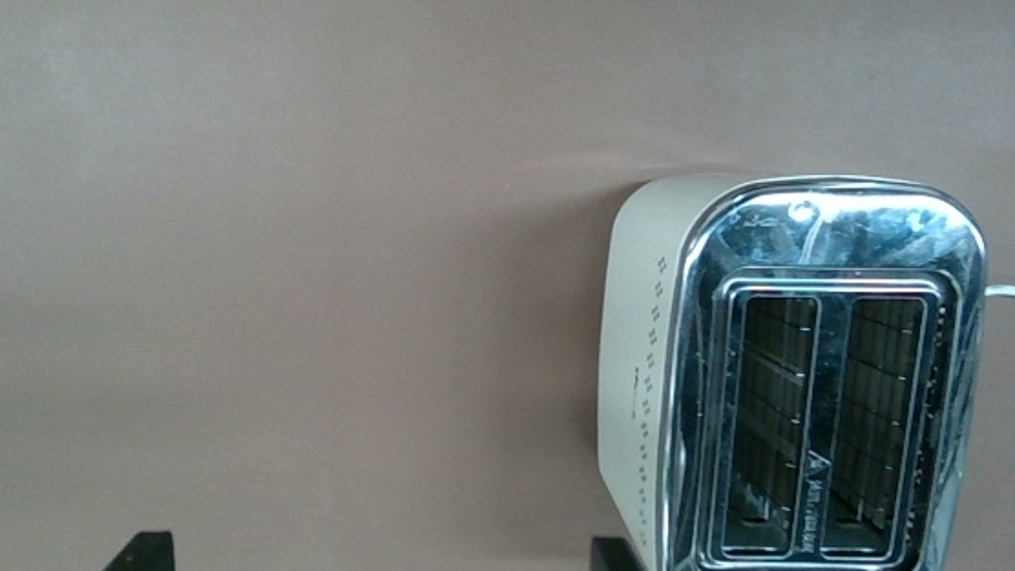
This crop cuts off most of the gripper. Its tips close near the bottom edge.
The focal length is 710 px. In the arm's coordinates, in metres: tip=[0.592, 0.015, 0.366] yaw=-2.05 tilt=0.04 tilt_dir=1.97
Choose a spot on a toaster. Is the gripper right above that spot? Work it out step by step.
Toaster: pixel (793, 320)
Spot straight below the gripper: (429, 301)
Offset right in the picture ≈ 0.188 m
Offset up in the picture ≈ 0.015 m (measured in the arm's xy plane; from this camera angle, the point appears below the landing spot)
Picture right, in the arm's axes = (cos(yaw), sin(yaw)) = (cos(-2.05), sin(-2.05)) = (-0.461, -0.887)
Picture up, in the arm's axes = (-sin(yaw), cos(yaw)) = (0.887, -0.461)
Move = offset right × picture right + offset up × picture up = 0.188 × (-0.461, -0.887) + 0.015 × (0.887, -0.461) = (-0.073, -0.174) m
New position = tip + move = (0.592, 0.015) + (-0.073, -0.174) = (0.519, -0.159) m
Distance to move = √((-0.073)² + (-0.174)²) = 0.189 m
Lined up (within 0.02 m)? 0.189 ≥ 0.02, so no
